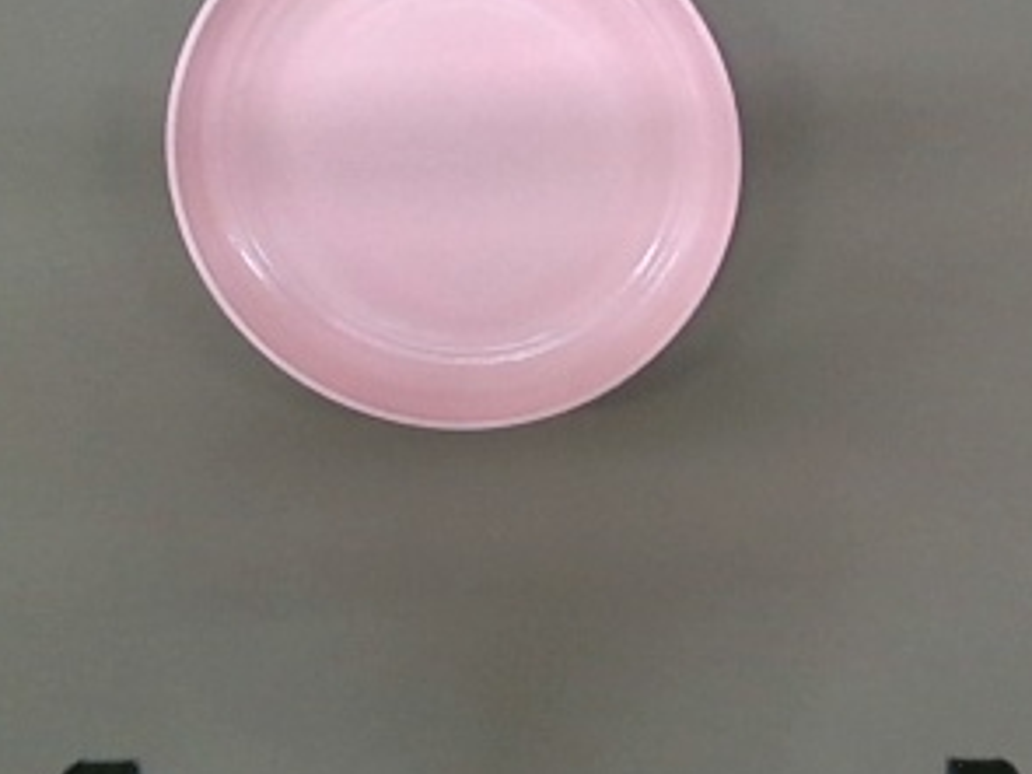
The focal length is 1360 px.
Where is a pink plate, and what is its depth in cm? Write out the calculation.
Location: (456, 131)
Edge pixels: (169, 150), (739, 150)
Size in the image = 739 - 169 = 570 px
Real size ≈ 19.6 cm
Distance from the camera = focal length · real size / size in the image = 1360 · 19.6 / 570 = 46.8 cm
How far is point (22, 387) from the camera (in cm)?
51.2
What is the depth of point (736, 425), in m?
0.529
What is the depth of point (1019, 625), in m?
0.564
